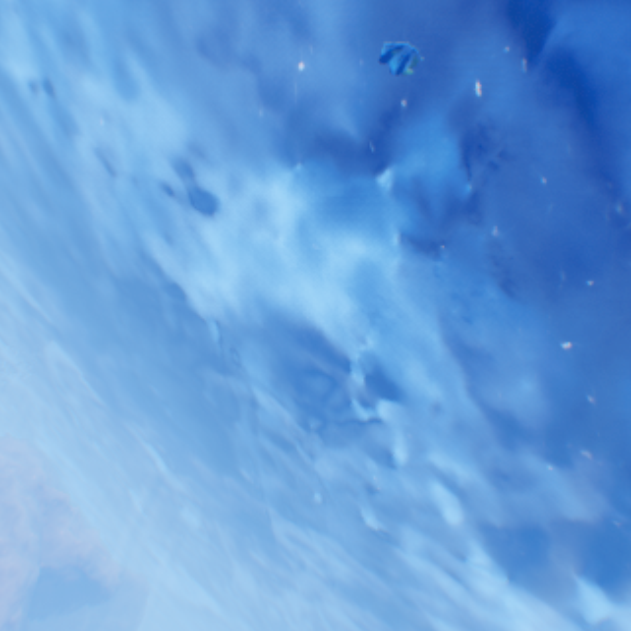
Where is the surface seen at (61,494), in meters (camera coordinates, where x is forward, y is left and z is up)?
(28.98, 11.47, -7.91)

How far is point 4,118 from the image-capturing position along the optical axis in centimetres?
1751

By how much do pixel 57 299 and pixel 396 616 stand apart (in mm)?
16933

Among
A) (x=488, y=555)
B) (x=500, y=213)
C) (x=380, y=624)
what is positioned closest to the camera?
(x=500, y=213)

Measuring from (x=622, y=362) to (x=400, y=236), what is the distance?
389cm

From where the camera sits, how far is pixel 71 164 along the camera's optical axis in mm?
16668

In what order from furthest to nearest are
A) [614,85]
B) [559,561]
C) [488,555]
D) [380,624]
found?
1. [380,624]
2. [488,555]
3. [559,561]
4. [614,85]

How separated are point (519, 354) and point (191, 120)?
7.61 m

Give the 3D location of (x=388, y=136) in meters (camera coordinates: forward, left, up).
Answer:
(9.50, -1.11, 2.79)

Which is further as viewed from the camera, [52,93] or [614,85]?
[52,93]

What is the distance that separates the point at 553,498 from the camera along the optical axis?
12.8m

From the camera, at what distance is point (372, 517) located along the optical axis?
18.7 metres

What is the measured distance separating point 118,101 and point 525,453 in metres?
11.1

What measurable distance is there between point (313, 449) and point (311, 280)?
22.5ft

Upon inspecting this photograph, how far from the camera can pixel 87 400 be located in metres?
31.4

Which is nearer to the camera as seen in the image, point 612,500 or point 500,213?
point 500,213

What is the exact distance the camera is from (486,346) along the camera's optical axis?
11197mm

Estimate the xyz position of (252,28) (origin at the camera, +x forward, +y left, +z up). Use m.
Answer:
(9.74, 1.03, 4.67)

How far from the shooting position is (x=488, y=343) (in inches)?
437

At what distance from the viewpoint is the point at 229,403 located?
66.3 ft

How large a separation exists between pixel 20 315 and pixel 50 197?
1272cm

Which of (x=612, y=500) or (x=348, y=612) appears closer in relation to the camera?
(x=612, y=500)

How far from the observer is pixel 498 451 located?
42.5 feet
